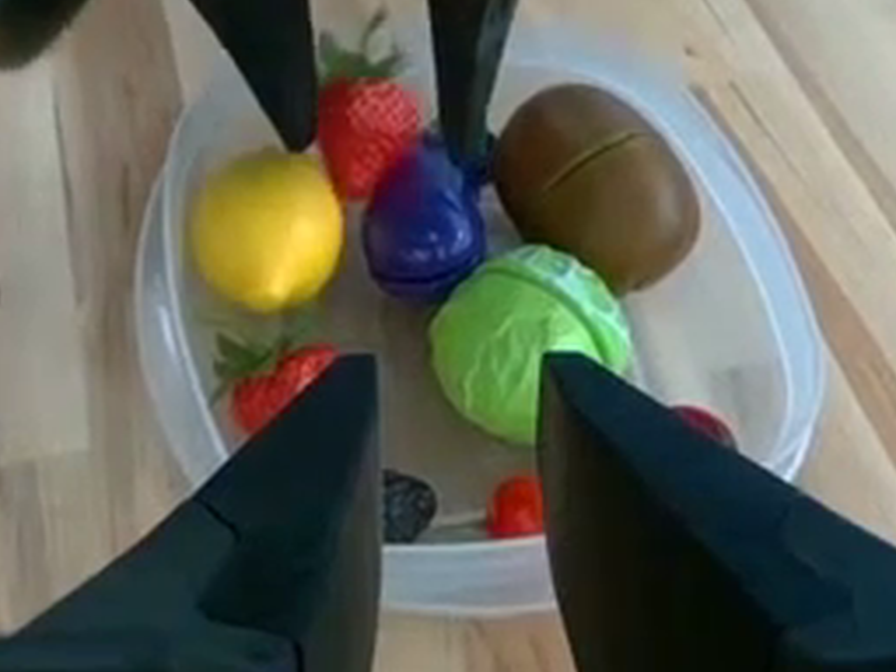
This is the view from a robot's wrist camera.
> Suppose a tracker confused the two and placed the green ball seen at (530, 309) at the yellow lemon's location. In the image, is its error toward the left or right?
left
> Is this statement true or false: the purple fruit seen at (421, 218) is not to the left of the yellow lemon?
true
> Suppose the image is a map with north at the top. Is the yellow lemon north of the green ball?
yes
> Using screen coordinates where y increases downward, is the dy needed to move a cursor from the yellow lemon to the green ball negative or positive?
positive
